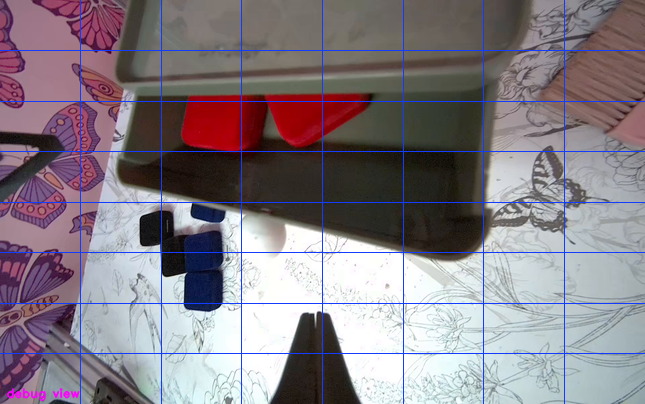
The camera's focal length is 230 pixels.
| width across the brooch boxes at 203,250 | 2.4 inches |
